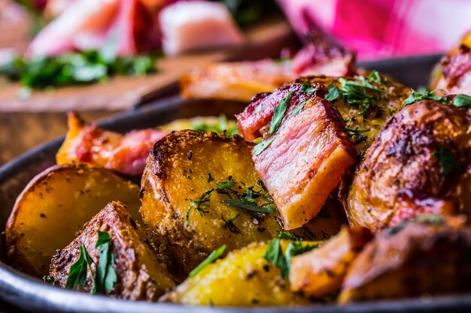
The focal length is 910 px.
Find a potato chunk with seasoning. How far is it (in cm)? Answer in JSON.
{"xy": [61, 210], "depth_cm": 28.8}
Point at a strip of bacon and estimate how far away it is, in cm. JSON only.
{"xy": [265, 73], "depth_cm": 41.4}
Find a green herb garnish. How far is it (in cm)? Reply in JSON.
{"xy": [105, 263], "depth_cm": 23.8}
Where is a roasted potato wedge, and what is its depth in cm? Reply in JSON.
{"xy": [210, 216], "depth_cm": 24.7}
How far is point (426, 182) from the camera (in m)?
0.22
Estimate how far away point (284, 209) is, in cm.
24.2
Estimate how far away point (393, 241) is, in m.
0.20
